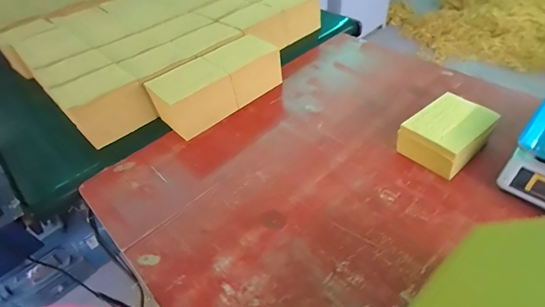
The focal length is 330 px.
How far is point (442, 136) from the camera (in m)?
0.635
